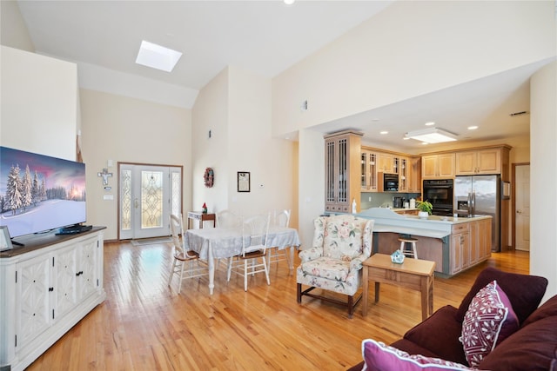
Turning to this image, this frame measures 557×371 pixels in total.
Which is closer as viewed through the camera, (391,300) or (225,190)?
(391,300)

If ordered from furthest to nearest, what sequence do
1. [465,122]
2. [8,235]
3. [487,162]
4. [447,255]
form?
[487,162] > [465,122] > [447,255] > [8,235]

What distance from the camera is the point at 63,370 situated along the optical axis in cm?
195

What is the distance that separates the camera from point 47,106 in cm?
292

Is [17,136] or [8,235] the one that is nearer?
[8,235]

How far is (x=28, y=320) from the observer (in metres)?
2.06

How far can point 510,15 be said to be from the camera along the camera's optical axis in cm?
262

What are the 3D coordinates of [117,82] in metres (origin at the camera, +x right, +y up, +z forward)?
(-3.99, 2.54, 6.39)

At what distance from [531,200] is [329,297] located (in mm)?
2436

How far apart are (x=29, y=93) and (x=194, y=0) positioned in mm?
2427

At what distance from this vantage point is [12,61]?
271 cm

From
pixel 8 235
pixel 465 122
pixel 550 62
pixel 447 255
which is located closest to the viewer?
pixel 8 235

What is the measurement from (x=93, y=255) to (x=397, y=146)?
7187 millimetres

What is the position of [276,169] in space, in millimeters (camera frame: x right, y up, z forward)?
(-53, 383, 6316)

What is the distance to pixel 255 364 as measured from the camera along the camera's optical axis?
2031 millimetres

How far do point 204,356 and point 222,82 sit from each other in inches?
211

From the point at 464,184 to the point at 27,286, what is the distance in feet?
26.2

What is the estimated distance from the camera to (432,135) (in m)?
5.19

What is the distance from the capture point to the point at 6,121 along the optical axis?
265 cm

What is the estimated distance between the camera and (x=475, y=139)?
6.40 m

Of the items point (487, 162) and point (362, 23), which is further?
point (487, 162)

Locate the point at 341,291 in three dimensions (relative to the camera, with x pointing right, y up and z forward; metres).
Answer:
(0.68, -1.15, 2.80)

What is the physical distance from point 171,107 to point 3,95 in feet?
16.4
